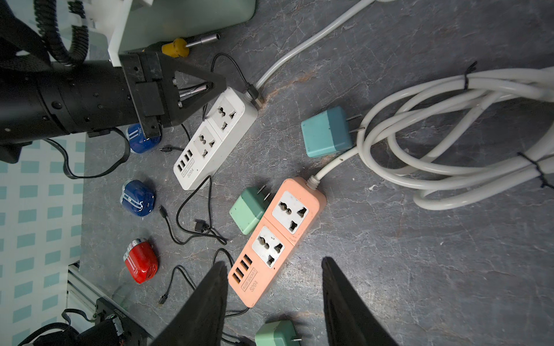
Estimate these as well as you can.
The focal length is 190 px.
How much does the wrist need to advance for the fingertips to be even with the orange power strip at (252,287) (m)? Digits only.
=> 0.089
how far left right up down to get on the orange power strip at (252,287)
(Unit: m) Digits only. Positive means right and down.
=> [-0.026, 0.142]
